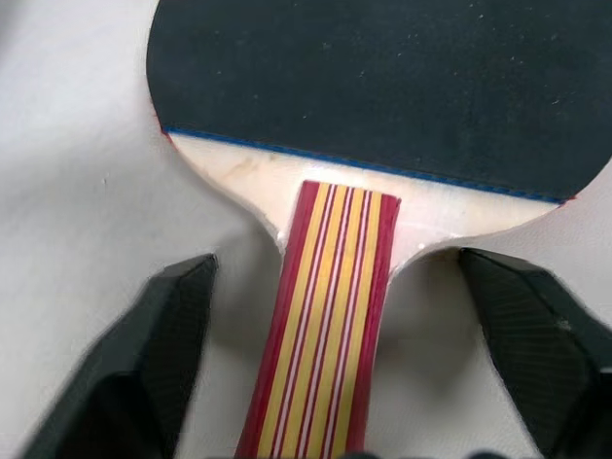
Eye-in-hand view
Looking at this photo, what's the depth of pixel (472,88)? 10.6 centimeters.
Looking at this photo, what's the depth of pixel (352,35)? 11.1 centimeters.
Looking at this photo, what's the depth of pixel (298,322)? 8.2 centimeters.
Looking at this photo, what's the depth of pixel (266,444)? 7.2 centimeters.
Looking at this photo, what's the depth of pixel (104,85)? 12.9 centimeters.
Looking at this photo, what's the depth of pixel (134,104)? 12.7 centimeters.
